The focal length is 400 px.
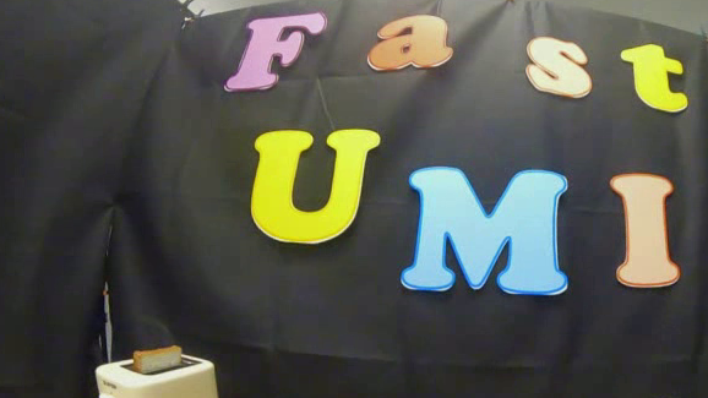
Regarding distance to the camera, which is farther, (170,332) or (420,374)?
(170,332)

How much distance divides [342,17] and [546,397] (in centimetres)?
128.6

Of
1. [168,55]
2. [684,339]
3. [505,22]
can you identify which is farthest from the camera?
[168,55]

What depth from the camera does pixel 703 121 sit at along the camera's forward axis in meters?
0.712

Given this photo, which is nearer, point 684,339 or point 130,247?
point 684,339

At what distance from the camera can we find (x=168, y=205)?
1.071 metres

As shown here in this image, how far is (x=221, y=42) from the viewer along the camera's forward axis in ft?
4.044

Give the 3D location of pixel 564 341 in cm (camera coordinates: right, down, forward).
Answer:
(41.9, 32.8, 68.4)

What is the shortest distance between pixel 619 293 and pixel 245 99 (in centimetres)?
111.7

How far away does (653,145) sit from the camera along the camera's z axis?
75.6 cm

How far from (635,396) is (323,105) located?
109.1 cm

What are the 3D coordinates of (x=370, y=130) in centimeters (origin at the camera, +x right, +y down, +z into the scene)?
(3.4, -19.1, 96.7)

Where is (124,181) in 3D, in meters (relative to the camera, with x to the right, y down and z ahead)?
(-0.757, -0.097, 1.154)

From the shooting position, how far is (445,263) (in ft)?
2.665

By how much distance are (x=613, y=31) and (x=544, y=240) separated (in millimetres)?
761

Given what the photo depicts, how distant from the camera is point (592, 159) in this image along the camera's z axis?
791 millimetres

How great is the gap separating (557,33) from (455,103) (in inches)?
16.03

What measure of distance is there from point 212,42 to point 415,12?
0.686m

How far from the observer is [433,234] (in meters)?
0.839

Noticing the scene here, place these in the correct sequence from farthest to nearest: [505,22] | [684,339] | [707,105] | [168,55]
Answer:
[168,55], [505,22], [707,105], [684,339]

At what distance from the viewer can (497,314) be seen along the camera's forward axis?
745 millimetres

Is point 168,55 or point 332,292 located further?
point 168,55

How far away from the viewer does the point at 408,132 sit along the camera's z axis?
3.073 ft
